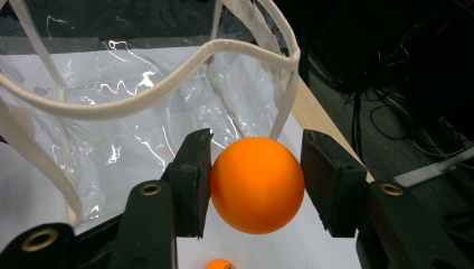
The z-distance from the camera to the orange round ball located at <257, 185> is 84 mm.
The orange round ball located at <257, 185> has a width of 35 mm.
